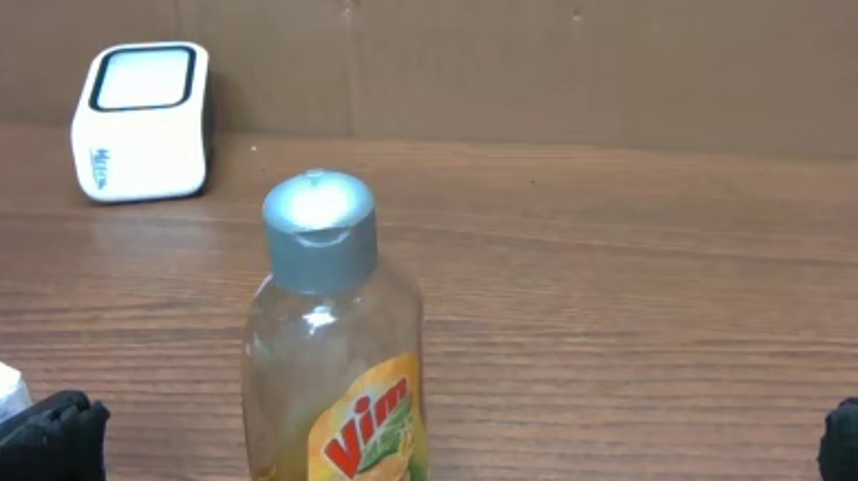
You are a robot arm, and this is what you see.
Is the bottle seen at (334, 380) less than 3 in away from the gripper tips or not?
=> no
